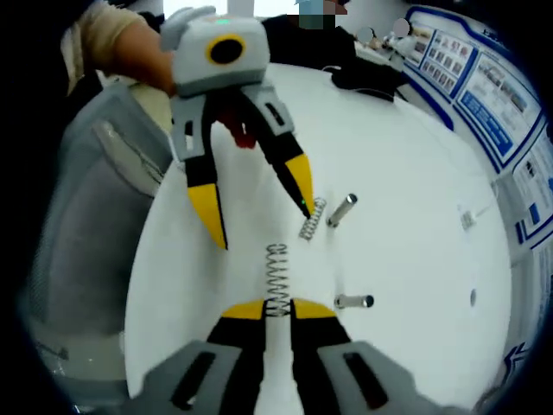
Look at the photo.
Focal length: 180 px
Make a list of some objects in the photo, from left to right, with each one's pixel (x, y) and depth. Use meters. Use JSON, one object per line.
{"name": "silver metal pin", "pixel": [340, 301], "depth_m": 0.167}
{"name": "silver metal pin", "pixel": [350, 201], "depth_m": 0.165}
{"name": "black cloth", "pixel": [360, 75], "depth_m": 0.369}

